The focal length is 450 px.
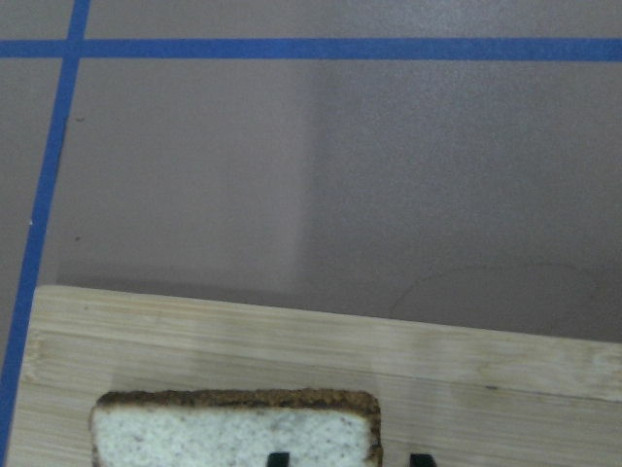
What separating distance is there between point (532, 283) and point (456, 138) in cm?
6.7

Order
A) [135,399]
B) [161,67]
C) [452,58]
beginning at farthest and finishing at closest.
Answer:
[161,67], [452,58], [135,399]

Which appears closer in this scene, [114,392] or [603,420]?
[603,420]

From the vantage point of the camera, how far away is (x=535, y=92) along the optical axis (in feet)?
0.616

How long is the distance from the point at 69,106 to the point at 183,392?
157mm

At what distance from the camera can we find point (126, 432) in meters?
0.169

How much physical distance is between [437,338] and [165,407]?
104mm

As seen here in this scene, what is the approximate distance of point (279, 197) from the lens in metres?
0.202

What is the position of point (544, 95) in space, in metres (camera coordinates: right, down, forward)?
(0.097, -0.057, 0.187)

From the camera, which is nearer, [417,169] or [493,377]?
[493,377]

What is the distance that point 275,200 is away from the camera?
0.663ft

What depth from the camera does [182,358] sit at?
0.600 feet

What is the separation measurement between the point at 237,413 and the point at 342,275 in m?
0.068

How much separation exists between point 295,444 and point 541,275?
113 mm

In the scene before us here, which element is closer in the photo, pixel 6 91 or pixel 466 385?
pixel 466 385

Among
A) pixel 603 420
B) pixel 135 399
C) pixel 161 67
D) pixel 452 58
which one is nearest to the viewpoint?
pixel 603 420

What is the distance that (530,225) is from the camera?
0.593 ft

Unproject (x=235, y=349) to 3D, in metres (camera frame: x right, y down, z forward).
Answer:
(-0.031, 0.047, 0.179)

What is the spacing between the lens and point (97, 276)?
0.698 ft

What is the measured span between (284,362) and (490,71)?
149 mm

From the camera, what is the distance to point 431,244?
0.187 metres

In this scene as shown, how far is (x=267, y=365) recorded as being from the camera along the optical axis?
0.577 feet

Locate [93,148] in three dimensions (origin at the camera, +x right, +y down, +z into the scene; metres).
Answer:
(-0.109, -0.042, 0.224)
